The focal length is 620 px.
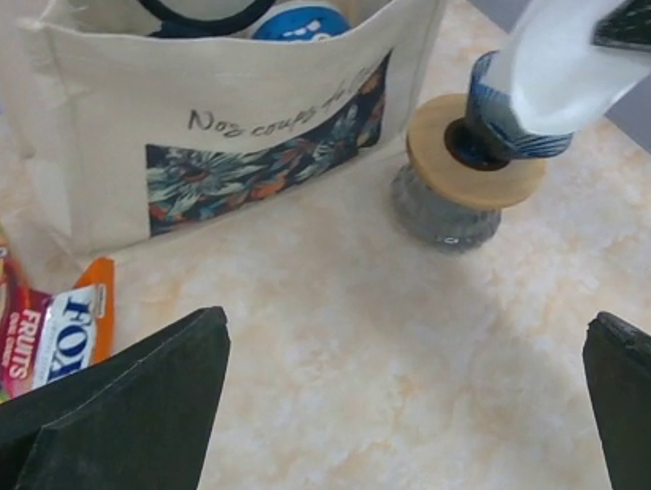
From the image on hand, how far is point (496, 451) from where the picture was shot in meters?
0.474

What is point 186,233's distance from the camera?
0.554 m

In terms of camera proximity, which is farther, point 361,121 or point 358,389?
point 361,121

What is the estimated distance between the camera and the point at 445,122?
51.8 centimetres

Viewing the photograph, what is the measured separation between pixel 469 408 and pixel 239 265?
0.227 meters

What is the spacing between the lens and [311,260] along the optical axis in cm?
55.4

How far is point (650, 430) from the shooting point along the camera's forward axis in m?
0.102

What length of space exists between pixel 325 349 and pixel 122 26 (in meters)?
0.300

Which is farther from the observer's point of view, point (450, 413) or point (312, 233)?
point (312, 233)

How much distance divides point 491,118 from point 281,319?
0.233 m

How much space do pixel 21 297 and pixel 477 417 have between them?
0.340 meters

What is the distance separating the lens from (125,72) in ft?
1.153

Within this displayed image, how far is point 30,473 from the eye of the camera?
7.8 centimetres

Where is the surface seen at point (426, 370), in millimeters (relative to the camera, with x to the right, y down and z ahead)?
(85, 104, 507)

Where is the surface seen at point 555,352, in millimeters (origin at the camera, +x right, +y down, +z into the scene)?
(203, 95, 528)

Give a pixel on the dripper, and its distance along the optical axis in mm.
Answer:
(461, 168), 491 mm

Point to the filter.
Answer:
(572, 34)

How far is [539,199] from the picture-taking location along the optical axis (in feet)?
2.055

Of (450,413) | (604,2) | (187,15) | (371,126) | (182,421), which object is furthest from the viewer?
(371,126)
